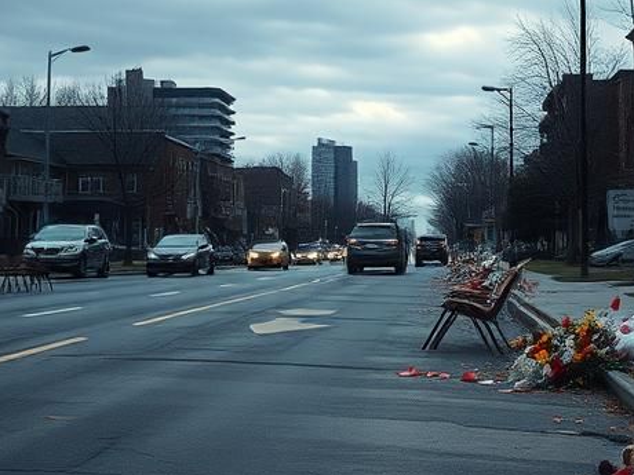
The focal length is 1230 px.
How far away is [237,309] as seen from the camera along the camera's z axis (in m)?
23.0

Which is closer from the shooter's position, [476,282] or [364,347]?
[364,347]

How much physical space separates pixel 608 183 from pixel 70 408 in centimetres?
5172

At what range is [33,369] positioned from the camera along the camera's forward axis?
1238 cm

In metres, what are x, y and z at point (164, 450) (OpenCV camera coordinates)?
(-0.97, 1.37, 8.09)

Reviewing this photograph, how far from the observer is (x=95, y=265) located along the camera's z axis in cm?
4447

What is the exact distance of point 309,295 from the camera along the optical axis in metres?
29.4

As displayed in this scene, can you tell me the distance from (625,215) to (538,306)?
742 cm

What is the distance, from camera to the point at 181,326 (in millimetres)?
18340

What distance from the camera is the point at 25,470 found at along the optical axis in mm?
7404

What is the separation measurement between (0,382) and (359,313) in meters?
12.0

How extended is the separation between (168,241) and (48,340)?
3387 centimetres

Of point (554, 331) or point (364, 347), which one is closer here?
point (554, 331)

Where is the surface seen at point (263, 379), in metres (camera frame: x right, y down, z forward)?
(-0.50, 1.36, 11.98)

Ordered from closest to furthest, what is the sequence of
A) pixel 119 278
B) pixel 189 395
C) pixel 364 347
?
pixel 189 395 → pixel 364 347 → pixel 119 278

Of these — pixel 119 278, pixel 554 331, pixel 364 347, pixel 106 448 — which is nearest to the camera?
pixel 106 448

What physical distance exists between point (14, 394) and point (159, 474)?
356 centimetres

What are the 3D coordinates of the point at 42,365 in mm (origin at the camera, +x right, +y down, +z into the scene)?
(-2778, 1288, 12744)

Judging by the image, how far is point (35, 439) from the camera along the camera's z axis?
8397mm

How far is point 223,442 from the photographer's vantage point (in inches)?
332

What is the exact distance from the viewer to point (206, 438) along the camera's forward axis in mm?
8572

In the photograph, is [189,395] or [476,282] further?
[476,282]

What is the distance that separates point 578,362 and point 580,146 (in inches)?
873
